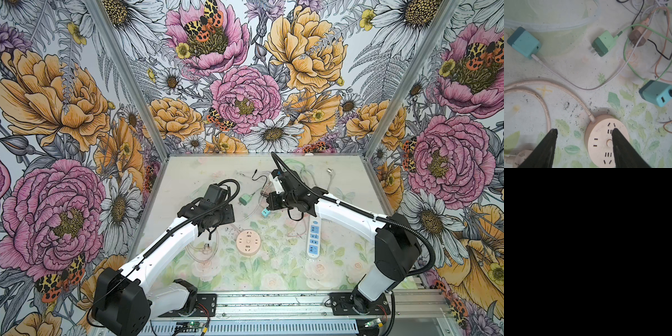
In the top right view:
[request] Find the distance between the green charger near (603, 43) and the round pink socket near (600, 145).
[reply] 21 cm.
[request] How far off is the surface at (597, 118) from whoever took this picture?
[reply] 23 cm.
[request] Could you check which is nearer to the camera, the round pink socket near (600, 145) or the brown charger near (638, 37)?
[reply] The round pink socket.
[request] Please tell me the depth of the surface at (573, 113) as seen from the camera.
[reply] 22 cm.
